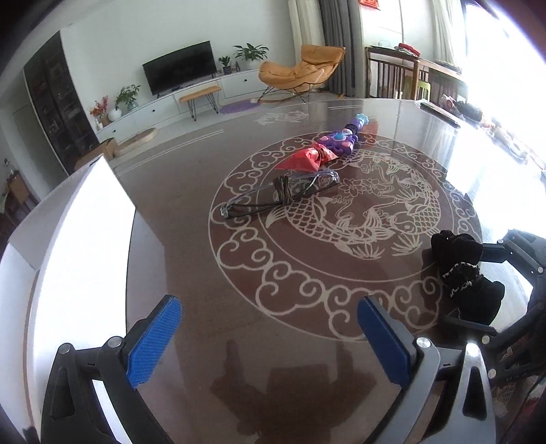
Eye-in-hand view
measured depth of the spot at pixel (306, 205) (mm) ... 212
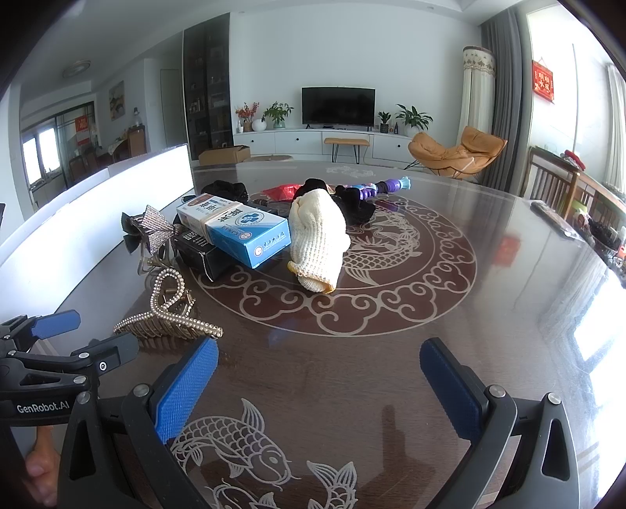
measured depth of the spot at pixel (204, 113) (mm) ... 2602
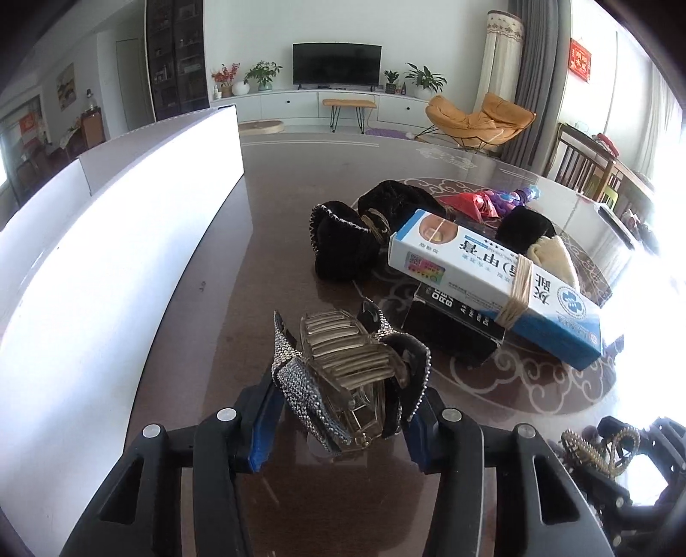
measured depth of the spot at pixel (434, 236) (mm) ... 138
